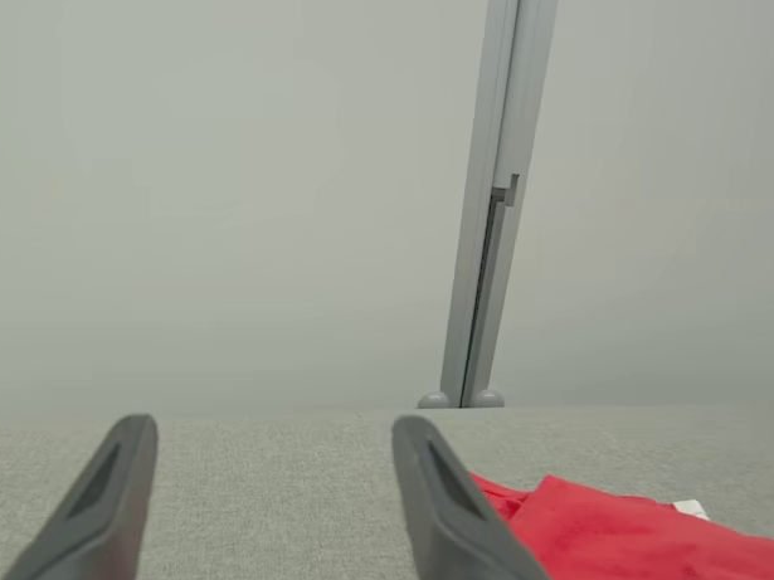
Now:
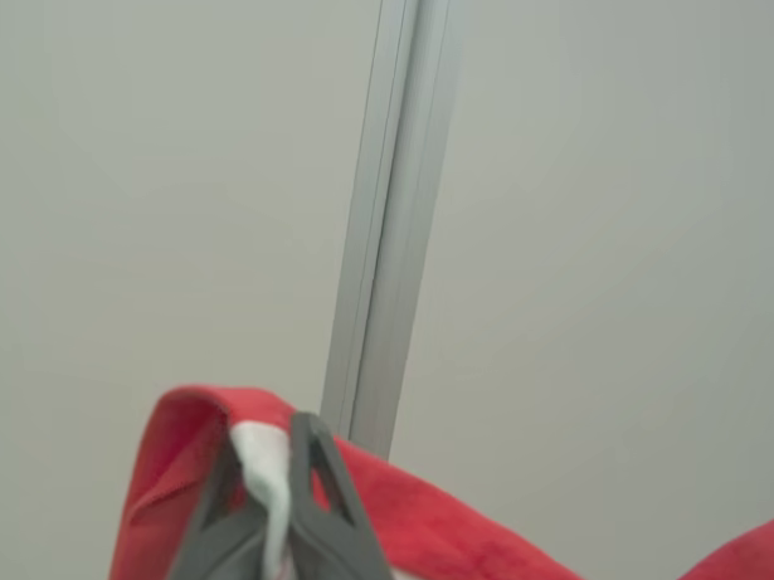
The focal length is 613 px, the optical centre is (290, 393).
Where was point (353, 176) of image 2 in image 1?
out of view
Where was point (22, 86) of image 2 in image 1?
out of view
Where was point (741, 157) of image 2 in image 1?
out of view
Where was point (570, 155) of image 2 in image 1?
out of view
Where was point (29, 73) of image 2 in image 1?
out of view
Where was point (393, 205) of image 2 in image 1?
out of view
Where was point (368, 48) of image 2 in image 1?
out of view
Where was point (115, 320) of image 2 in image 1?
out of view
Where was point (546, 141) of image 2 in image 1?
out of view
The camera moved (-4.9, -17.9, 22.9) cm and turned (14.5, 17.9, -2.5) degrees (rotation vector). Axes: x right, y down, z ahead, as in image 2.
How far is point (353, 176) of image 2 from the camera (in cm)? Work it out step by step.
In image 1: out of view, so can't triangulate
Estimated depth: about 43.9 cm
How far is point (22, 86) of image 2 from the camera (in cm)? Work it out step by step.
In image 1: out of view, so can't triangulate
Estimated depth: about 36.0 cm
